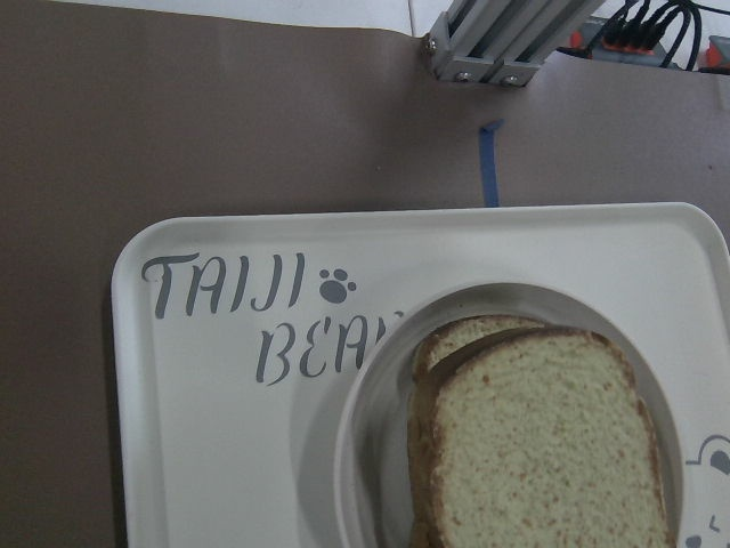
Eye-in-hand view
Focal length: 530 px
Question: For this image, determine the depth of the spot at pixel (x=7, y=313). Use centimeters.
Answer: Around 24 cm.

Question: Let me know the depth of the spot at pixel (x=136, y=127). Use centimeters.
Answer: Around 27 cm.

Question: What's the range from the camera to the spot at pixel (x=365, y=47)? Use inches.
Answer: Around 13 in.

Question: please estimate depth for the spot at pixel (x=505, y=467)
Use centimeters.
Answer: Around 22 cm.

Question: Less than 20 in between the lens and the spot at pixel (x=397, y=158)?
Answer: Yes.

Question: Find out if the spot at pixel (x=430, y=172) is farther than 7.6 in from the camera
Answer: Yes.

